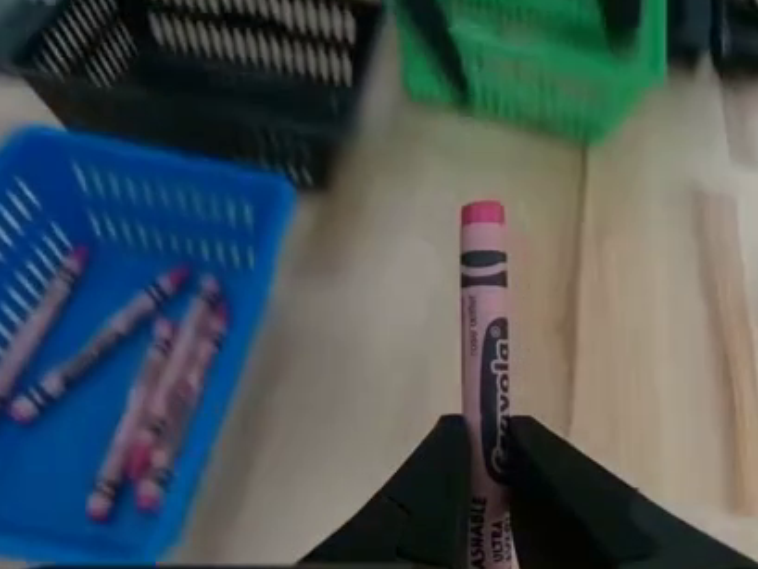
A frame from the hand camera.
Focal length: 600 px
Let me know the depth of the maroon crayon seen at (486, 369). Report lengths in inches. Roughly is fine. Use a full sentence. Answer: The depth at the maroon crayon seen at (486, 369) is 4 inches.
